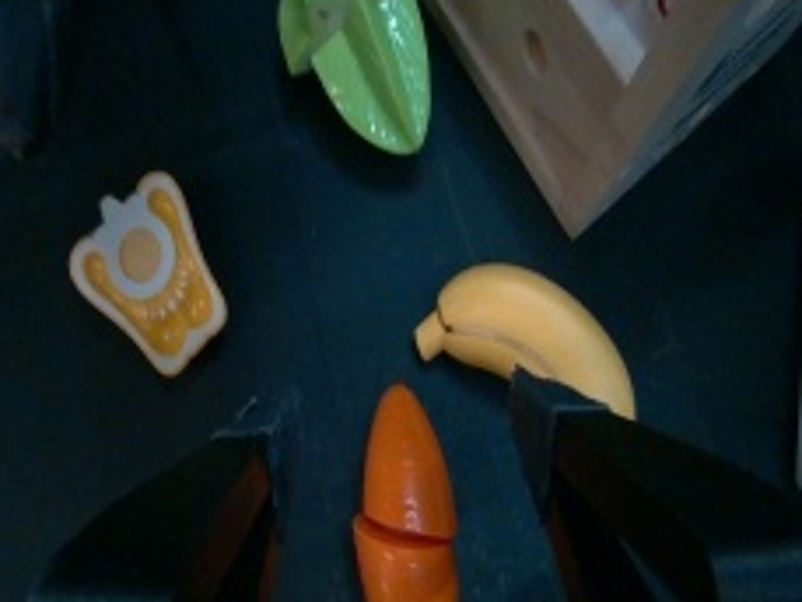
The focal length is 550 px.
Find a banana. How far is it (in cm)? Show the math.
Pixel: (495, 316)
Opposite edges: (438, 303), (616, 355)
Size in pixels = sqrt((616 - 438)^2 + (355 - 303)^2) = 185 px
Real size ≈ 6.6 cm
Depth = focal length * real size / size in pixels = 550 * 6.6 / 185 = 19.6 cm
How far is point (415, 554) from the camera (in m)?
0.18
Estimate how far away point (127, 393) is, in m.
0.22
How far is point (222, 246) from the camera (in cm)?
23.1
